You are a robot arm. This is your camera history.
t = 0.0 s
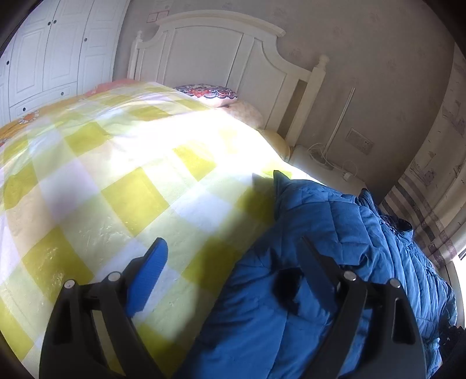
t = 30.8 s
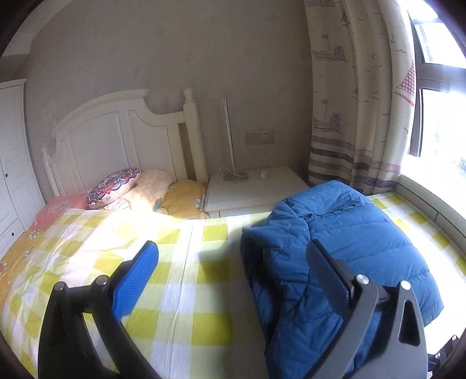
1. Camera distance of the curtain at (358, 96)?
50.5 centimeters
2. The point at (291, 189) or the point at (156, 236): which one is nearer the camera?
The point at (156, 236)
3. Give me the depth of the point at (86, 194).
96.4 centimeters
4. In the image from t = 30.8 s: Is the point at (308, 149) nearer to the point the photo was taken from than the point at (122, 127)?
No
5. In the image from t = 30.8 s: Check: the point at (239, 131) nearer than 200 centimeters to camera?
Yes
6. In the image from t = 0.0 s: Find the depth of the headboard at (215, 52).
86.6 centimeters
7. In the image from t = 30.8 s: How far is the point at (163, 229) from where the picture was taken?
42.1 centimeters
